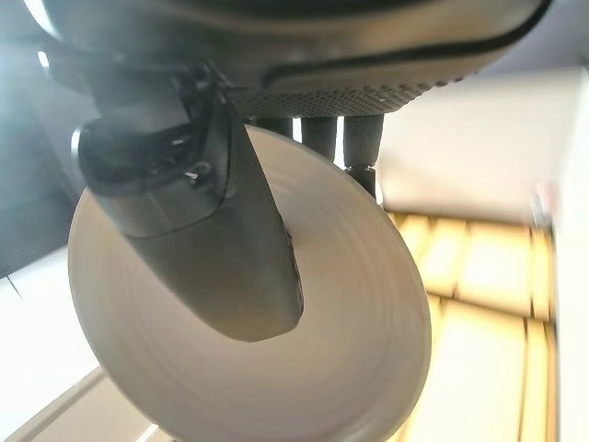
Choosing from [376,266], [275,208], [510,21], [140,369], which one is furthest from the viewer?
[140,369]

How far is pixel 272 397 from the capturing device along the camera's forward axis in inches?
5.72

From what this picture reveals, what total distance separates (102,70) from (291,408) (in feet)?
0.51

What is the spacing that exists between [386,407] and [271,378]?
0.06m

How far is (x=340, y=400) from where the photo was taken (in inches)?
5.18

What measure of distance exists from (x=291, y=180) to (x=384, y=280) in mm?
50

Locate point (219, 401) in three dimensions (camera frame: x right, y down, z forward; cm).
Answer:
(-4.0, 9.2, 15.2)

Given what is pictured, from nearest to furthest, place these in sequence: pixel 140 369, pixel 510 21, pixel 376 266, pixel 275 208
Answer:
pixel 510 21 < pixel 275 208 < pixel 376 266 < pixel 140 369

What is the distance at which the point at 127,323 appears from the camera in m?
0.15

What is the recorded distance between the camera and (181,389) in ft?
0.50

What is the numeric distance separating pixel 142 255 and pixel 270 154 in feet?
0.16

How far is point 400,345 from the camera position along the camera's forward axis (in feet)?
0.35

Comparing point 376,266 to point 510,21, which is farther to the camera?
point 376,266

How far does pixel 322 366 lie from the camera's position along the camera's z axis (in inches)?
5.21

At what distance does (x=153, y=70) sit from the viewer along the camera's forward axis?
48 millimetres

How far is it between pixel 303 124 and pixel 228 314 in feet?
0.25

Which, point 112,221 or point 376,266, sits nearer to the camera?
point 112,221

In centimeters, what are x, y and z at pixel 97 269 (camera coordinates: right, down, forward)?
(-10.0, 1.9, 14.1)

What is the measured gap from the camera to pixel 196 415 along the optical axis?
150 mm

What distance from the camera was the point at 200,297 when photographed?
7.3cm

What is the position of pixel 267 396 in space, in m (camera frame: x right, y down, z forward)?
(-0.014, 0.086, 0.146)

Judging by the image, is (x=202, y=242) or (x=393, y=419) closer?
(x=202, y=242)

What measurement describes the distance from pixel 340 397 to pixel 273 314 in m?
0.08
